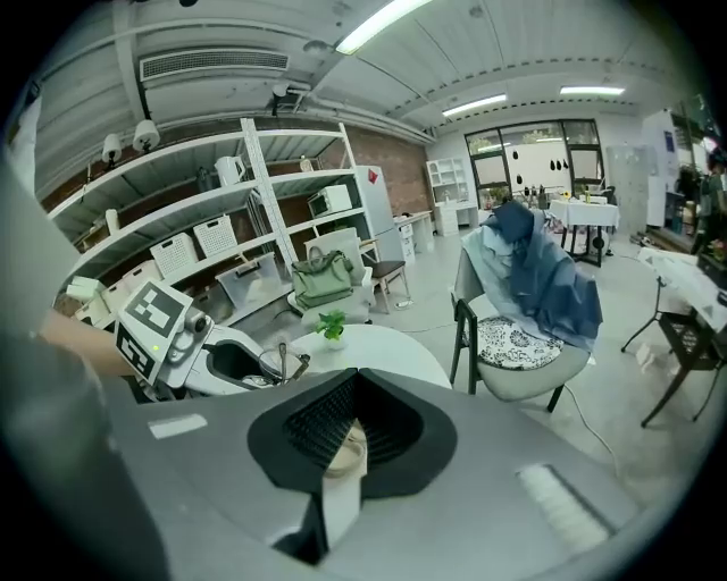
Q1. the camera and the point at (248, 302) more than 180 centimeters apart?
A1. nope

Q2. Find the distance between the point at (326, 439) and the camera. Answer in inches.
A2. about 2.7 inches

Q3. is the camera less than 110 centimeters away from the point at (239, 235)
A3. nope

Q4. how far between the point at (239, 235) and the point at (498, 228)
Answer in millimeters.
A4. about 2010 millimeters

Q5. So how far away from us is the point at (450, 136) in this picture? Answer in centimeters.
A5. about 319.4 centimeters

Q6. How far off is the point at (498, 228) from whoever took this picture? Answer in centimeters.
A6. about 55.1 centimeters

